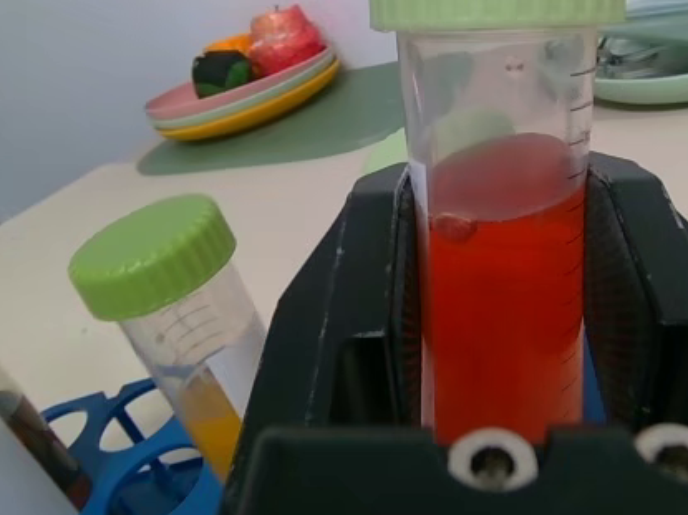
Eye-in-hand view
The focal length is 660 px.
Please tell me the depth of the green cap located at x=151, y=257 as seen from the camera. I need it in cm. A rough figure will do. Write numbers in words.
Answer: Thirteen centimetres.
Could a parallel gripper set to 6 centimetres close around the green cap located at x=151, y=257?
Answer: Yes.
